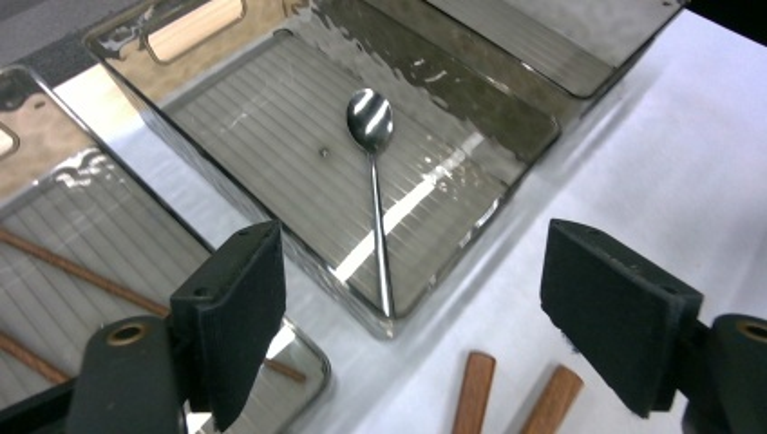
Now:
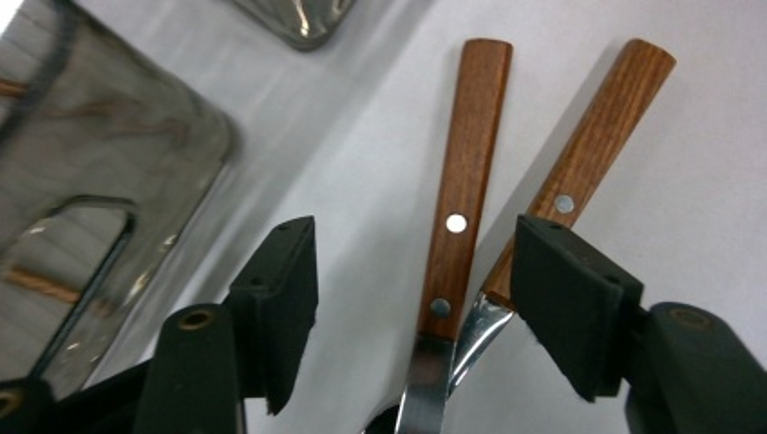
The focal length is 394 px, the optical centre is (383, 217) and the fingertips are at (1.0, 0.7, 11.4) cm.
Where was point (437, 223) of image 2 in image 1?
out of view
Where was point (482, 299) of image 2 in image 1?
out of view
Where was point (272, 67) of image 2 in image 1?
[359, 345]
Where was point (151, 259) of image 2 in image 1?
out of view
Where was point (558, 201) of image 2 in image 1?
out of view
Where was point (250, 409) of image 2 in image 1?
out of view
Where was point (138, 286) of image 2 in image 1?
out of view
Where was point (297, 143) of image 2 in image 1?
[368, 395]
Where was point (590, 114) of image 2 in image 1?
[537, 408]
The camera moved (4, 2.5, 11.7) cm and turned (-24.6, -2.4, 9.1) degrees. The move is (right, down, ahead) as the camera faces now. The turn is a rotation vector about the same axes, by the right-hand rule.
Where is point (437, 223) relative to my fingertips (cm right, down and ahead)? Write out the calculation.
Match in image 1: out of view, so can't triangulate
Estimated depth ≈ 12.7 cm
Right of the camera = (x - centre x) * depth / focal length = (437 - 383) * 12.7 / 394 = 1.7 cm
Down from the camera = (y - centre y) * depth / focal length = (223 - 217) * 12.7 / 394 = 0.2 cm
Offset = (right, down, depth) - fingertips = (1.7, 0.2, 12.7) - (1.0, 0.7, 11.4) = (0.7, -0.5, 1.3) cm
Is that point where the fingertips would close? maybe
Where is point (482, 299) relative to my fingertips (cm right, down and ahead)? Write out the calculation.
Match in image 1: out of view, so can't triangulate
Estimated depth ≈ 12.7 cm
Right of the camera = (x - centre x) * depth / focal length = (482 - 383) * 12.7 / 394 = 3.2 cm
Down from the camera = (y - centre y) * depth / focal length = (299 - 217) * 12.7 / 394 = 2.6 cm
Offset = (right, down, depth) - fingertips = (3.2, 2.6, 12.7) - (1.0, 0.7, 11.4) = (2.2, 1.9, 1.3) cm
Is that point where the fingertips would close? no
